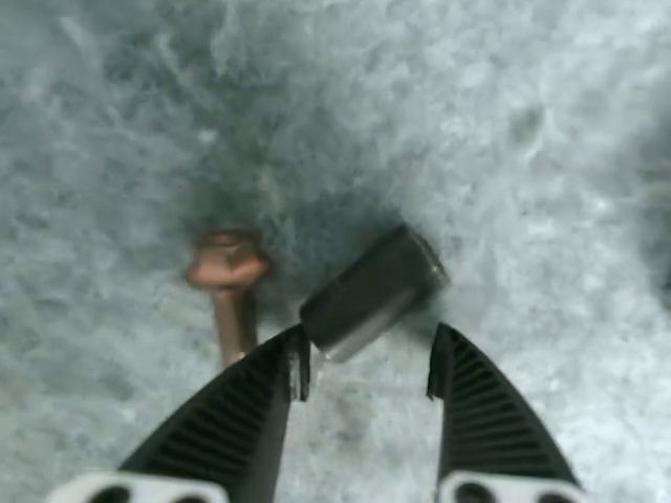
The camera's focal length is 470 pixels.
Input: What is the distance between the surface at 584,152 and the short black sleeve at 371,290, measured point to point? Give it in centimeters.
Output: approx. 5.9 cm
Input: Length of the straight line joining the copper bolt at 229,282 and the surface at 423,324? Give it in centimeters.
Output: approx. 5.1 cm
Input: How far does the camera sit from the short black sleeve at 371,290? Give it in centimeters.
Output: approx. 11.2 cm
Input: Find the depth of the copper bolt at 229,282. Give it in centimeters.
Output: approx. 12.0 cm
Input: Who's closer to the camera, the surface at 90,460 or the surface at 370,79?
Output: the surface at 370,79
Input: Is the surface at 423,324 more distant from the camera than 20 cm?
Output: nope
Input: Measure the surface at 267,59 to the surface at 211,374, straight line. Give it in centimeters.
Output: approx. 8.3 cm
